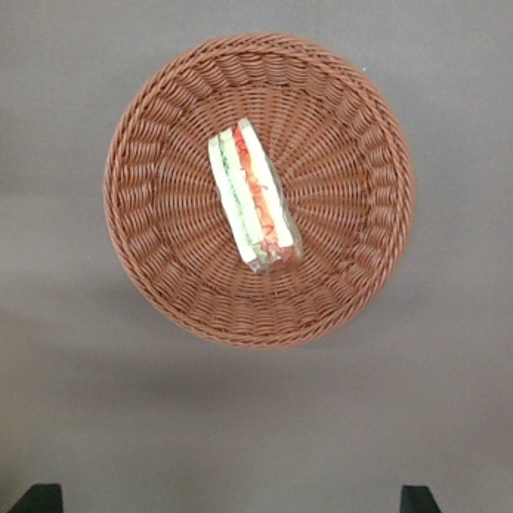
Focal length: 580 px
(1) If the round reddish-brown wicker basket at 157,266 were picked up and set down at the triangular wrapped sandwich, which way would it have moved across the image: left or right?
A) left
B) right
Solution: B) right
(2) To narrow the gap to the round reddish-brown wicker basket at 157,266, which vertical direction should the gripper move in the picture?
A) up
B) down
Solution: A) up
